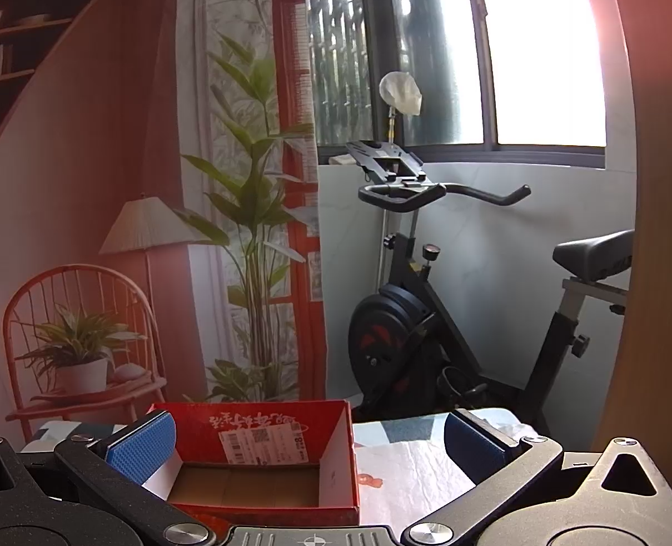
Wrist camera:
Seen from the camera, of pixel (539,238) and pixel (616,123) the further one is pixel (539,238).
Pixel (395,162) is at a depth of 1352 millimeters.
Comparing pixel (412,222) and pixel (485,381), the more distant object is pixel (412,222).
